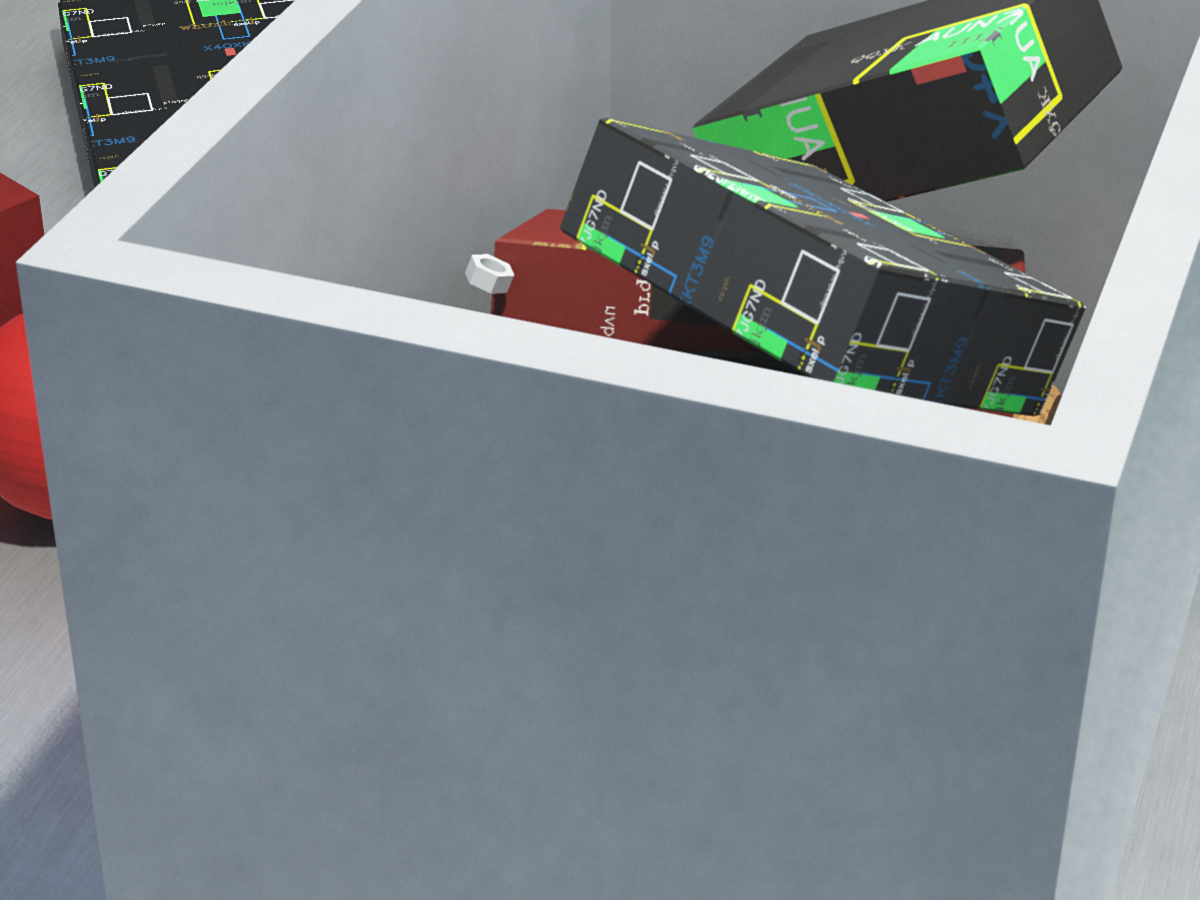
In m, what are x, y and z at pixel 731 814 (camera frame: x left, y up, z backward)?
(-0.025, -0.068, -0.480)

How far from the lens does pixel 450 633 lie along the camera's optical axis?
479 millimetres

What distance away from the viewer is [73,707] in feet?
2.30

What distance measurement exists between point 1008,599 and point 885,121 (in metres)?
0.21

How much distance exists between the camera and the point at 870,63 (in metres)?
0.62

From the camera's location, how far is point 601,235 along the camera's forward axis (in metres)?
0.55

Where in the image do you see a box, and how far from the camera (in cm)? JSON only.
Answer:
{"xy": [925, 93], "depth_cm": 60.3}

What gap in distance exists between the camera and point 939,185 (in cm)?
61.3

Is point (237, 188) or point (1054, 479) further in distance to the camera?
point (237, 188)

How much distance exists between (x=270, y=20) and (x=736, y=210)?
1.733ft

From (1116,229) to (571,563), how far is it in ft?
0.99

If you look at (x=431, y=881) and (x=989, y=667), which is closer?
(x=989, y=667)

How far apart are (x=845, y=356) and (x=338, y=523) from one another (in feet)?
0.34

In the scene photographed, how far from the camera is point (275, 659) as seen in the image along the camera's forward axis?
49.9 cm

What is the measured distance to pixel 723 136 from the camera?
63.8cm

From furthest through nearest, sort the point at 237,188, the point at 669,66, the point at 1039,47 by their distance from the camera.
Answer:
1. the point at 669,66
2. the point at 1039,47
3. the point at 237,188

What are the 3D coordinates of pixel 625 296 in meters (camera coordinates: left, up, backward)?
(-0.006, 0.036, -0.612)

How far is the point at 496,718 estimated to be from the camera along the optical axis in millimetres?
487
